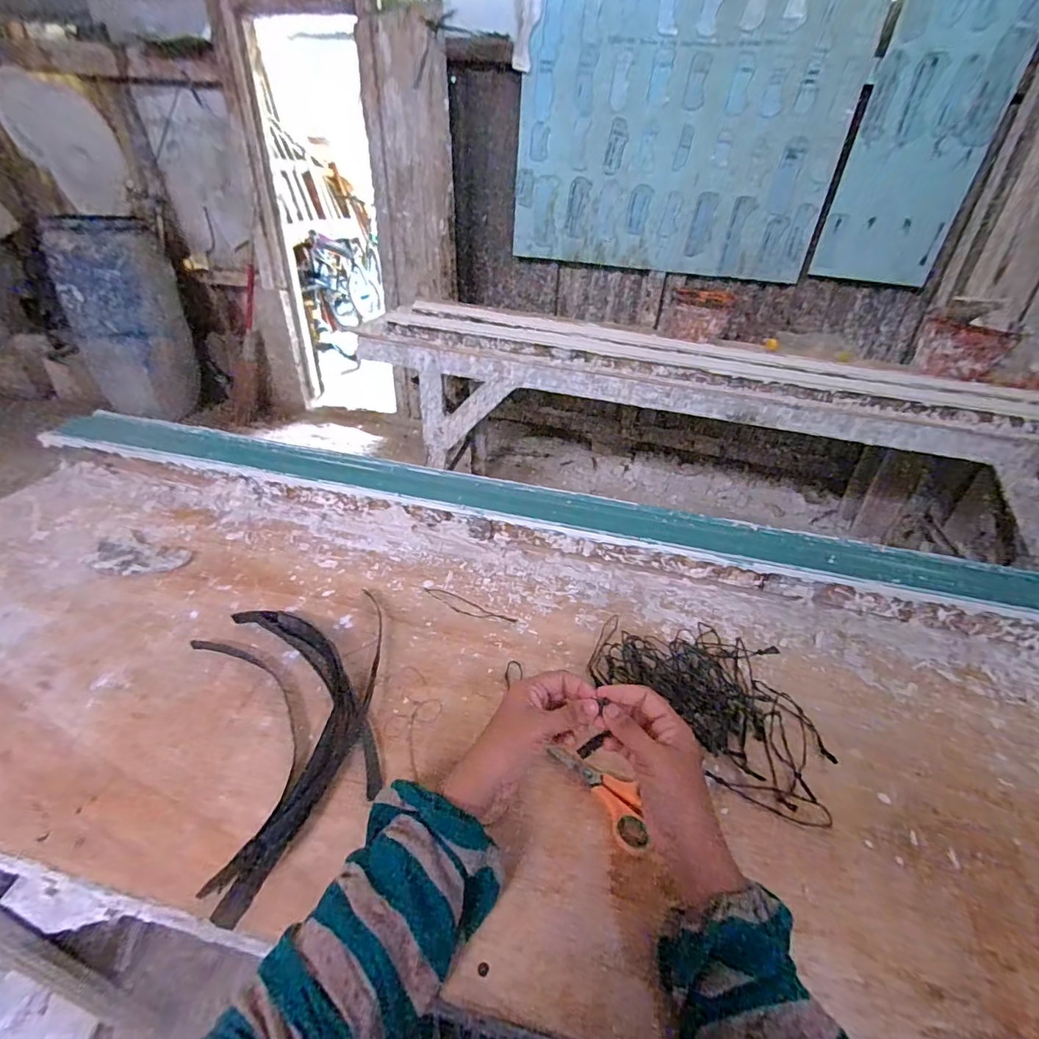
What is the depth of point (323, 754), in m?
0.469
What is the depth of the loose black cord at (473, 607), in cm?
61.0
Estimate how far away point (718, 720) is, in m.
0.518
